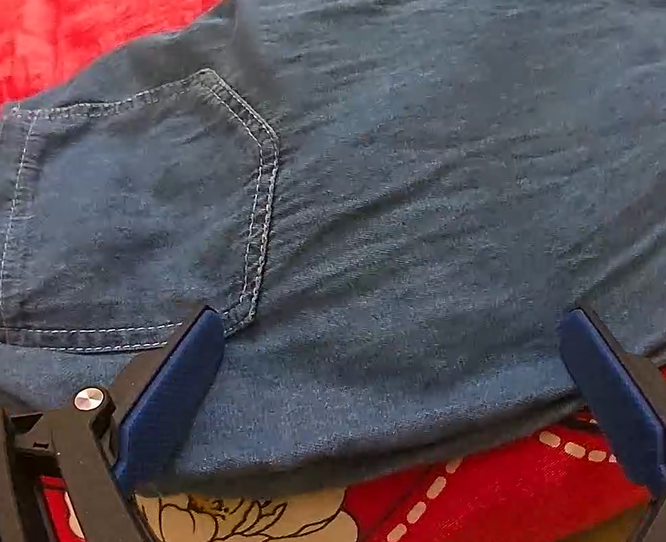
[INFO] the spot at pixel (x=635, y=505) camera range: 9 cm.
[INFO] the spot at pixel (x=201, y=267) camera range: 12 cm.
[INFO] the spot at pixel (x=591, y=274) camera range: 10 cm.
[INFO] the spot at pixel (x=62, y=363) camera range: 11 cm.
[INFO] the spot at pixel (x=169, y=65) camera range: 15 cm.
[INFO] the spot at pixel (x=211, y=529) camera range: 11 cm.
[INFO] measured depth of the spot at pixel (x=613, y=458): 10 cm.
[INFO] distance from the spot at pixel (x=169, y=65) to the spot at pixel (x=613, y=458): 21 cm.
